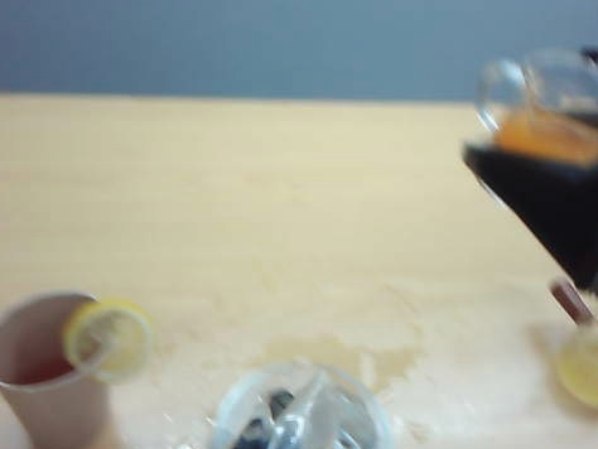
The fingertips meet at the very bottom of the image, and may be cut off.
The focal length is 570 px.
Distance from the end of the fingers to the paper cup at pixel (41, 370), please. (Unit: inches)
Measured at the fingertips, my distance to the paper cup at pixel (41, 370) is 13.8 inches.
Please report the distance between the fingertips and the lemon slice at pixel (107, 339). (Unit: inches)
The lemon slice at pixel (107, 339) lies roughly 11.3 inches from the fingertips.
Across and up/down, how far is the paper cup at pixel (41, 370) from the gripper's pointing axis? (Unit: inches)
The in-plane displacement from the gripper axis to the paper cup at pixel (41, 370) amounts to 7.2 inches left and 7.9 inches down.
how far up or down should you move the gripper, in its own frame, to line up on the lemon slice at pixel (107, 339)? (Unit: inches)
The gripper's vertical error to the lemon slice at pixel (107, 339), expressed in its own frame, is 6.2 inches down.
